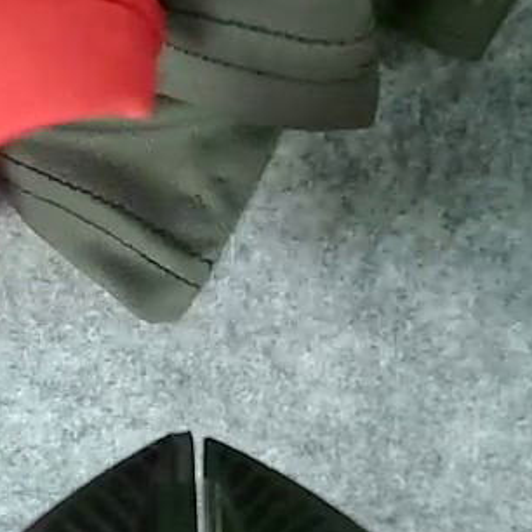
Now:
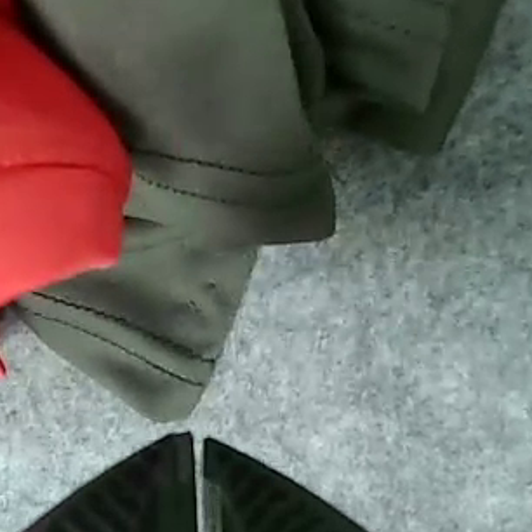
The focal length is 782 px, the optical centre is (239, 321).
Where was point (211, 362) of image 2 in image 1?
[209, 264]
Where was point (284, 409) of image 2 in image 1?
[278, 322]
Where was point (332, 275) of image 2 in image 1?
[347, 184]
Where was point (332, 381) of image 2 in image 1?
[332, 297]
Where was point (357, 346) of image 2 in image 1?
[362, 263]
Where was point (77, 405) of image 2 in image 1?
[56, 301]
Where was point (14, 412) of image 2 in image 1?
out of view
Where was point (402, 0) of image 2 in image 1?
out of view
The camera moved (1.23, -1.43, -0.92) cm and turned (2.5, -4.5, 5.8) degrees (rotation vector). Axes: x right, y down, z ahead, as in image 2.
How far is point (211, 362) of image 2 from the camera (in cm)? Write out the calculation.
Same point in image 1: (209, 264)
Lens distortion: small
With the camera's turn undone = (209, 264) rotated by (-2.5, 4.5, -5.8) degrees = (266, 298)
Parallax in y = 298 - 362 = -64 px
Pixels from centre = 298 - 321 = -23 px
Depth = (focal length · move down - pixels from centre · move ahead) / parallax = (782 · (-1.43) - (-23) · (-0.92)) / (-64) = (-1118.26 - 21.16) / (-64) = -1139.42 / (-64) = 17.8 cm
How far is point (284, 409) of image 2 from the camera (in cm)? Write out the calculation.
Same point in image 1: (278, 322)
Lens distortion: small
With the camera's turn undone = (278, 322) rotated by (-2.5, 4.5, -5.8) degrees = (342, 349)
Parallax in y = 349 - 409 = -60 px
Pixels from centre = 349 - 321 = 28 px
Depth = (focal length · move down - pixels from centre · move ahead) / parallax = (782 · (-1.43) - 28 · (-0.92)) / (-60) = (-1118.26 - (-25.76)) / (-60) = -1092.5 / (-60) = 18.2 cm
